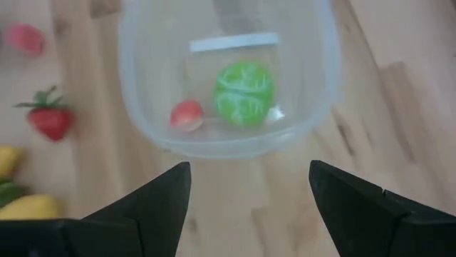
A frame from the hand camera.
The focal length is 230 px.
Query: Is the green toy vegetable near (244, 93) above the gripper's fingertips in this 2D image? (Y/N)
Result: Y.
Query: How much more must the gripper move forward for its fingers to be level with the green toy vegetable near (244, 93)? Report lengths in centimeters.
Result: 7.5 cm.
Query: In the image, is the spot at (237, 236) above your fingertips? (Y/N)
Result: N.
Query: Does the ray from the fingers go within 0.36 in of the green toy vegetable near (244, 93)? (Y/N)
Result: N.
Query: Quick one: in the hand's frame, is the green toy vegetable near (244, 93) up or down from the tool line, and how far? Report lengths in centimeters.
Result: Up 2.1 cm.
